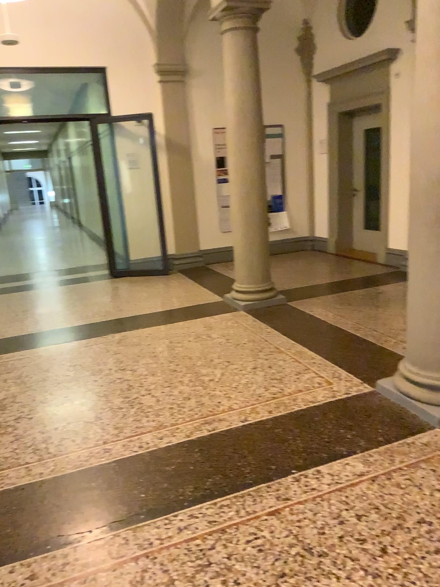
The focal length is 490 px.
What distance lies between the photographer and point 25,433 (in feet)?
9.59

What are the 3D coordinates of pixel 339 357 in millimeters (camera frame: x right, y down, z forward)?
(914, 537, 3695)

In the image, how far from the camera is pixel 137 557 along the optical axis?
1919mm

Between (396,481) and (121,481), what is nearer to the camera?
(396,481)

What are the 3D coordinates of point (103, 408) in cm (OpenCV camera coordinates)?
(-76, 79, 318)

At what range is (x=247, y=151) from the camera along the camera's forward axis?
4934 mm

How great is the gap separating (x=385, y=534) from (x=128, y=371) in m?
2.28

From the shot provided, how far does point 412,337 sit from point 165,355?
1.99m

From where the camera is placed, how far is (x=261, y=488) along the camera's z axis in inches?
89.4

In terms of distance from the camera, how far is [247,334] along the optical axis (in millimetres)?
4332

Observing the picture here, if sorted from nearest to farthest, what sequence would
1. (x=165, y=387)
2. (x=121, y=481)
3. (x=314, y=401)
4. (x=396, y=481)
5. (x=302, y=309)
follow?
(x=396, y=481), (x=121, y=481), (x=314, y=401), (x=165, y=387), (x=302, y=309)

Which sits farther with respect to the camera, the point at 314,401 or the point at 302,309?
the point at 302,309

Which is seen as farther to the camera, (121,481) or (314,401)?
(314,401)

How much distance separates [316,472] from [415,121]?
74.9 inches

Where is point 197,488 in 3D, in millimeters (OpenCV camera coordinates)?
(-104, 953, 2301)

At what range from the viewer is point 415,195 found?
8.71 feet

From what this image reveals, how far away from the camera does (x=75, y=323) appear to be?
4934 mm

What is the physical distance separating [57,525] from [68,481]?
310 mm

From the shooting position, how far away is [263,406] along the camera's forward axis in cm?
305

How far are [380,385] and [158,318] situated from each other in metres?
2.48

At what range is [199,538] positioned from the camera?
1.99 metres

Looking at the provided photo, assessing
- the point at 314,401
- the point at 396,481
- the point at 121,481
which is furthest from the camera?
the point at 314,401

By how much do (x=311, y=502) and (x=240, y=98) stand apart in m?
3.92
